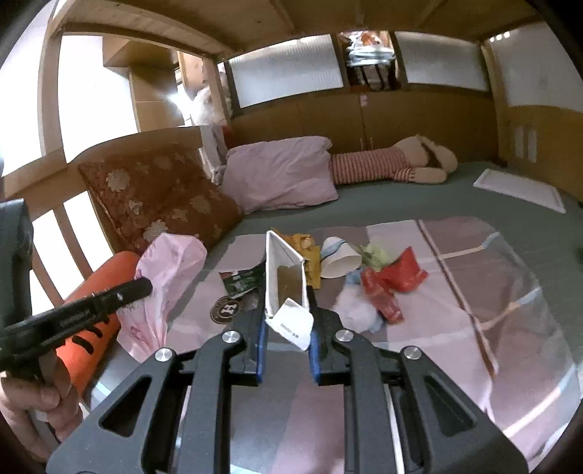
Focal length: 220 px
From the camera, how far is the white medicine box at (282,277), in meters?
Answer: 0.122 m.
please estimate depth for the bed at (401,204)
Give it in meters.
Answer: 0.696 m.
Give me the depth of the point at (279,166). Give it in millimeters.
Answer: 936 mm.
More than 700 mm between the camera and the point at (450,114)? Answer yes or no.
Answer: Yes.
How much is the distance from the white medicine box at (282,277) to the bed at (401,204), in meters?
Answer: 0.706 m.
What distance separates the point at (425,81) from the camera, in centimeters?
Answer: 96.9 cm.
